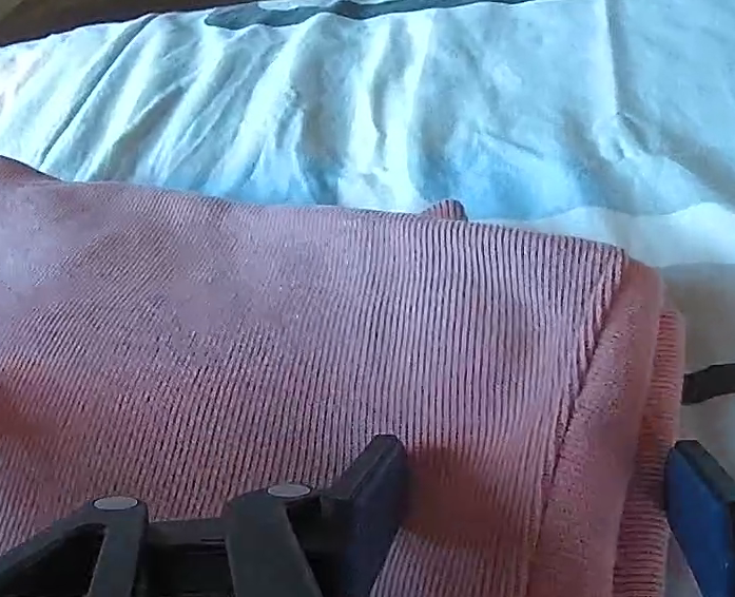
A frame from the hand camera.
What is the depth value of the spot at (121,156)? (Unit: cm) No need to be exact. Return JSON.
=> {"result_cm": 32}
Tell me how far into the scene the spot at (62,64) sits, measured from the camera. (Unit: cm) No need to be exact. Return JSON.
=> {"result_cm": 41}
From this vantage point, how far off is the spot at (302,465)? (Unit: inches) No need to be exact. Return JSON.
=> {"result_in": 6}
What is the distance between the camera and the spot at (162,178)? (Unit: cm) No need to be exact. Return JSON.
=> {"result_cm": 30}
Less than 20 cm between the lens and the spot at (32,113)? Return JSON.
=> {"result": false}
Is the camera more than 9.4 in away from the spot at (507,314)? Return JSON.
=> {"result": false}
